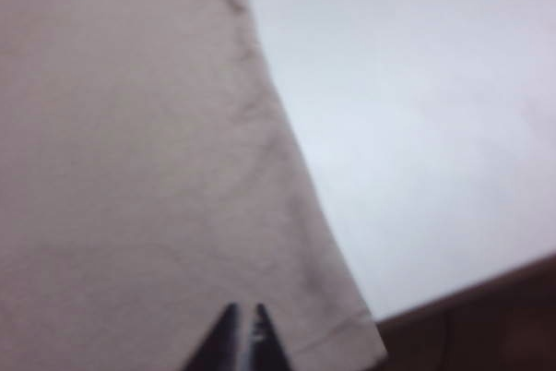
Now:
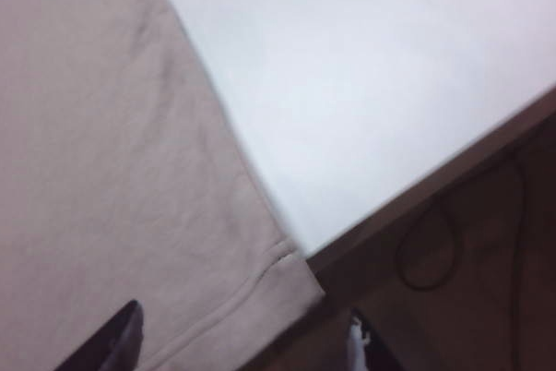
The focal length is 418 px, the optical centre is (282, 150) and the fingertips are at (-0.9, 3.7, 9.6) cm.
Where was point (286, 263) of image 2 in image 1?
[364, 320]
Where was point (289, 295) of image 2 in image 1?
[366, 346]
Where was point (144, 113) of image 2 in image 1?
[238, 170]
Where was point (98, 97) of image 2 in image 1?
[192, 145]
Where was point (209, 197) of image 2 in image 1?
[291, 253]
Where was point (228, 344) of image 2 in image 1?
out of view
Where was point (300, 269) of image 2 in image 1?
[376, 328]
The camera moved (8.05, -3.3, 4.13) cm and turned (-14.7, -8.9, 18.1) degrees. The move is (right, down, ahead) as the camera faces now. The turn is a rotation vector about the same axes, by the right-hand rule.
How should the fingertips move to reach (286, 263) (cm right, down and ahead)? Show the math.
In image 1: (364, 320)
Lens distortion: small
With the camera's turn undone = (364, 320) rotated by (14.7, 8.9, -18.1) degrees = (459, 169)
Disparity in x = 459 − 286 = 173 px
Pixels from centre = 459 − 282 = 177 px
Depth = (focal length × move right − pixels from centre × move ahead) / disparity = (418 × 8.05 − 177 × 4.13) / 173 = (3364.9 − 731.01) / 173 = 2633.89 / 173 = 15.2 cm
Right of the camera = (x − centre x) × depth / focal length = (286 − 282) × 15.2 / 418 = 0.1 cm
Down from the camera = (y − centre y) × depth / focal length = (263 − 150) × 15.2 / 418 = 4.1 cm
From the fingertips = (right, down, depth) − fingertips = (0.1, 4.1, 15.2) − (-0.9, 3.7, 9.6) = (1.0, 0.4, 5.6) cm
Between the fingers? no
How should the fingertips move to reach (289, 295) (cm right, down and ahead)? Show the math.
In image 1: (366, 346)
Lens distortion: small
With the camera's turn undone = (366, 346) rotated by (14.7, 8.9, -18.1) degrees = (467, 191)
Disparity in x = 467 − 289 = 178 px
Pixels from centre = 467 − 282 = 185 px
Depth = (focal length × move right − pixels from centre × move ahead) / disparity = (418 × 8.05 − 185 × 4.13) / 178 = (3364.9 − 764.05) / 178 = 2600.85 / 178 = 14.6 cm
Right of the camera = (x − centre x) × depth / focal length = (289 − 282) × 14.6 / 418 = 0.2 cm
Down from the camera = (y − centre y) × depth / focal length = (295 − 150) × 14.6 / 418 = 5.1 cm
From the fingertips = (right, down, depth) − fingertips = (0.2, 5.1, 14.6) − (-0.9, 3.7, 9.6) = (1.1, 1.4, 5.0) cm
Between the fingers? no
